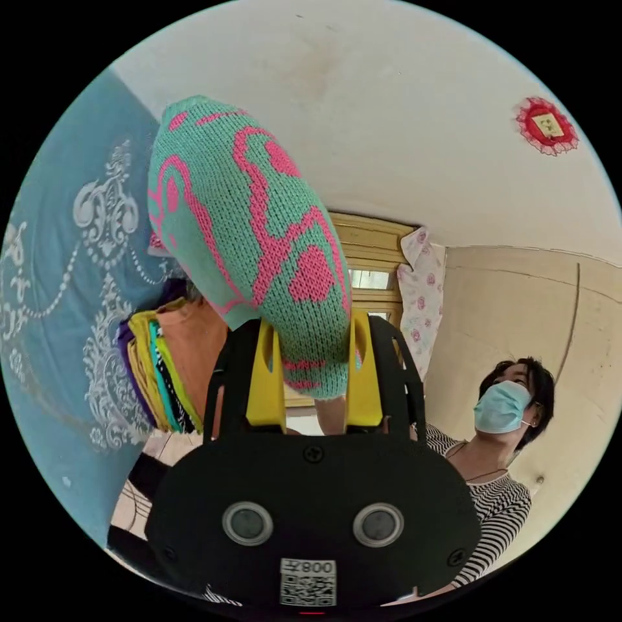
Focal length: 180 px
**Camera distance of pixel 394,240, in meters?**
approximately 1.308 meters

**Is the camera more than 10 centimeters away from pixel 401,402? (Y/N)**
N

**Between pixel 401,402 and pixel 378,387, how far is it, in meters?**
approximately 0.012 meters

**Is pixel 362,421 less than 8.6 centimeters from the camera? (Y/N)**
Y

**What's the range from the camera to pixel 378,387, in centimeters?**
approximately 7.3 centimeters

